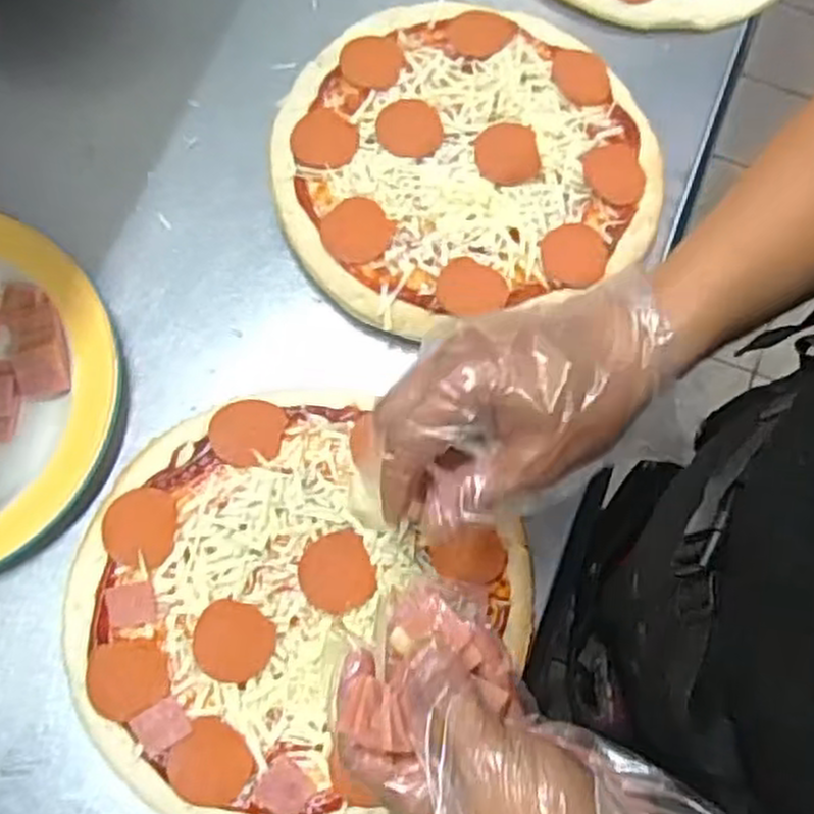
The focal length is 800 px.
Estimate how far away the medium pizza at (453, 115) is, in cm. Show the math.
Opposite edges: (268, 170), (664, 170)
Actual span ≈ 26.5 cm
Span in pixels = 664 - 268 = 396 px
Depth = focal length * actual span / span in pixels = 800 * 26.5 / 396 = 53.5 cm
